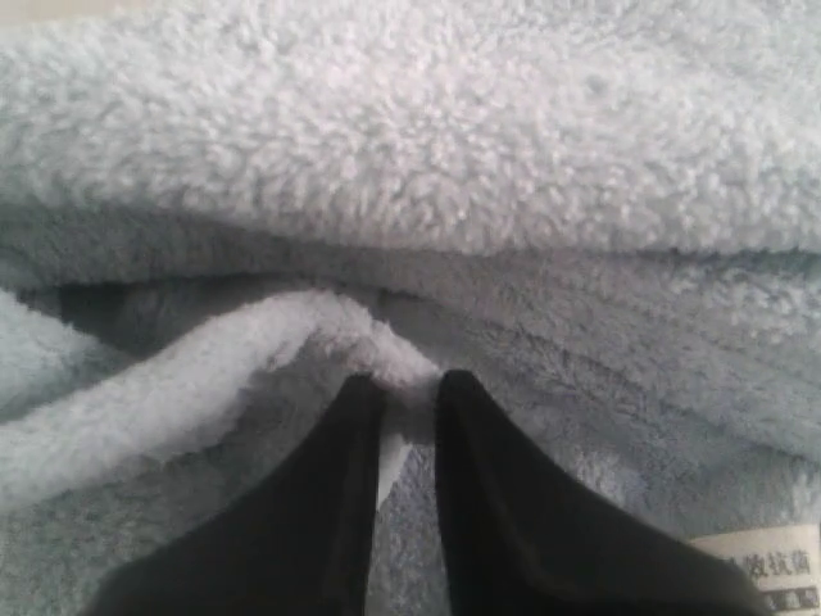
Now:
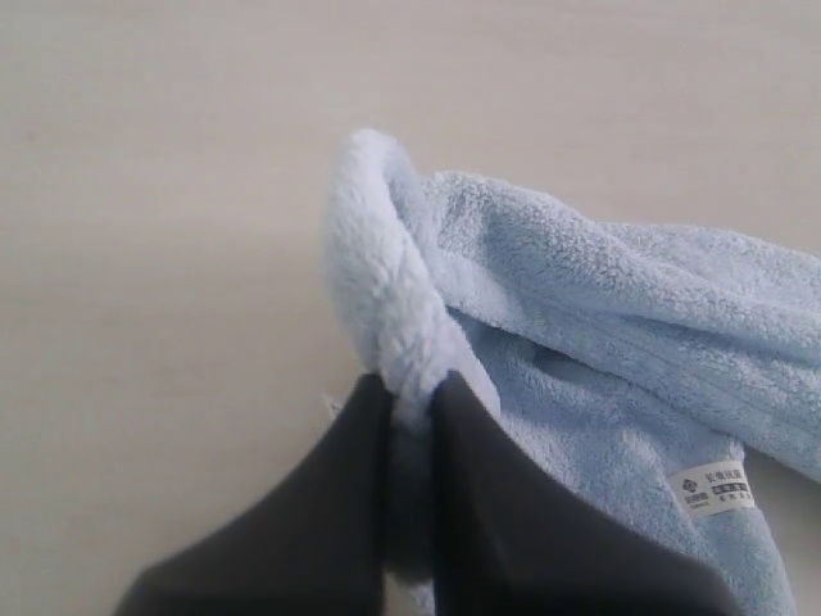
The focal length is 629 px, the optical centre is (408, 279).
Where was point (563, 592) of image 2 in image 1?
on the gripper
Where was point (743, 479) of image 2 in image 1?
[816, 576]
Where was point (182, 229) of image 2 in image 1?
out of view
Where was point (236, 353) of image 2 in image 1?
out of view
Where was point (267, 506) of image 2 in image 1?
on the gripper
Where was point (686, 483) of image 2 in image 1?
hidden
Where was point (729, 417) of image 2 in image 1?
[798, 431]
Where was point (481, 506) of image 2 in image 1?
on the gripper
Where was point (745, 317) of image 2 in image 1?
out of view
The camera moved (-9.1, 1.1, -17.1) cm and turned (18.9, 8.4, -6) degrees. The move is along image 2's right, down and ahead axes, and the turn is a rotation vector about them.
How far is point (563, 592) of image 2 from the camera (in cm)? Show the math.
Match in image 1: it moves with the camera, so can't triangulate
Depth ≈ 5.1 cm
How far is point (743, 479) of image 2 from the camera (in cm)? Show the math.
Match in image 1: (816, 576)
Lens distortion: small
Corrected for the turn = (816, 576) rotated by (-18.9, -8.4, 6) degrees = (730, 893)
Parallax in y = 893 − 479 = 414 px
Pixels from centre = 893 − 279 = 614 px
Depth = (focal length × move down − pixels from centre × move ahead) ÷ parallax = (629 × 1.1 − 614 × (-17.1)) ÷ 414 = (691.9 − (-10499.4)) ÷ 414 = 11191.3 ÷ 414 = 27.0 cm
